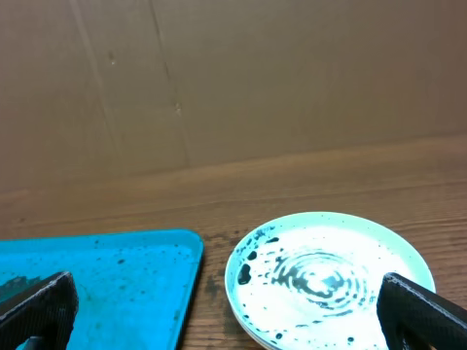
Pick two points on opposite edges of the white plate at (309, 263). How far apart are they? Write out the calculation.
Physical size: about 18.3 cm
Opposite edges: (225, 279), (433, 281)
Apparent size = sqrt((433 - 225)^2 + (281 - 279)^2) = 208 px
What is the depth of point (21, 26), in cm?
57.1
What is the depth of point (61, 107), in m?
0.631
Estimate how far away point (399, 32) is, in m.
0.508
